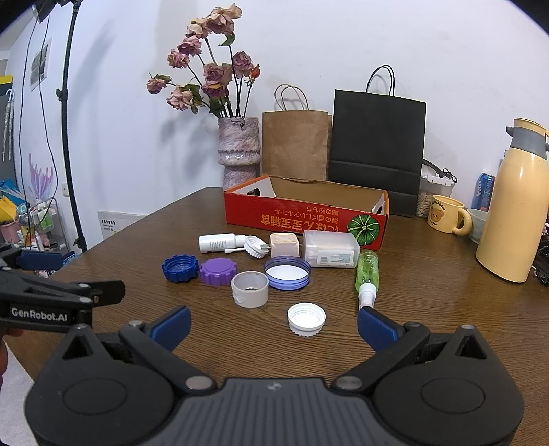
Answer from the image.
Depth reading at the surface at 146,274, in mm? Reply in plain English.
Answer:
The distance between the camera and the surface at 146,274 comes out to 363 mm.
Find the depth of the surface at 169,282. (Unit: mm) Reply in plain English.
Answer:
The depth of the surface at 169,282 is 347 mm.
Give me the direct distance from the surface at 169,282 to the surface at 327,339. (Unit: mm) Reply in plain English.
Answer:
Measured point to point, the surface at 169,282 and the surface at 327,339 are 232 mm apart.
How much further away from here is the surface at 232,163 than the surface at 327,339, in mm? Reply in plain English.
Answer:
Seen from the camera, the surface at 232,163 lies further off than the surface at 327,339 by about 462 mm.
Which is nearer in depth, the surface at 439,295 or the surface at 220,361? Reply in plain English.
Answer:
From the camera's viewpoint, the closer of the surface at 439,295 and the surface at 220,361 is the surface at 220,361.
